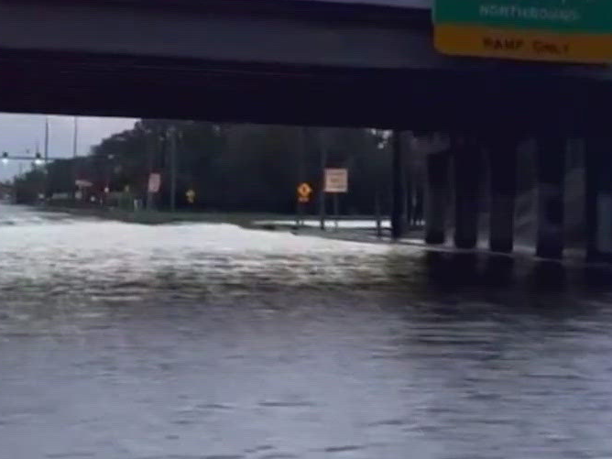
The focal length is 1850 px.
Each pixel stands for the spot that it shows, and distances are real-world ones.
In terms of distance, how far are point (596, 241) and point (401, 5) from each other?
2074 centimetres

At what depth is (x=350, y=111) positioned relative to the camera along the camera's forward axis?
187ft

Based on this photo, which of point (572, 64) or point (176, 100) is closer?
point (572, 64)

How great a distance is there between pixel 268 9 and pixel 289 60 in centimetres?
159

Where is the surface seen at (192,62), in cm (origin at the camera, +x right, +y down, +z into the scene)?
(-259, -384, 4302)

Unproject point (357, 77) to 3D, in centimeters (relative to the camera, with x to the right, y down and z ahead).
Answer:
(127, -373, 4544)

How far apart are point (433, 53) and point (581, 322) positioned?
1709 cm

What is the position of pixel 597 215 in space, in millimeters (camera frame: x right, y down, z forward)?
(9644, -445, 60833)

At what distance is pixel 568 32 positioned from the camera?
42.7m

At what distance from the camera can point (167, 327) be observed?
25.5m

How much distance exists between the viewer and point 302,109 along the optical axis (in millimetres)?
57948

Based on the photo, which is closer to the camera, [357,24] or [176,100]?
[357,24]

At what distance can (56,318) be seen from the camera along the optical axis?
27222mm

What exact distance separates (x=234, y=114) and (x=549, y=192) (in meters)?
11.7

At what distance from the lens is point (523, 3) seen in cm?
4240

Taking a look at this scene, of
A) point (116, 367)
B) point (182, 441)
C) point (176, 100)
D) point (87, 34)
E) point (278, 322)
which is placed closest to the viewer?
point (182, 441)

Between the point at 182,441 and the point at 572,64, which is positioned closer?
the point at 182,441

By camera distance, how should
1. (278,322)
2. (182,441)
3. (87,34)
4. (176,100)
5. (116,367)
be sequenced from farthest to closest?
(176,100) > (87,34) > (278,322) > (116,367) > (182,441)

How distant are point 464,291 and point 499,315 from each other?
7.53 m

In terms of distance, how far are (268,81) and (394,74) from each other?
5247 millimetres

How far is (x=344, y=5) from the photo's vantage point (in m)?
41.4

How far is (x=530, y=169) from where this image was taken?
68297mm

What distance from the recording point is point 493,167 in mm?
68177
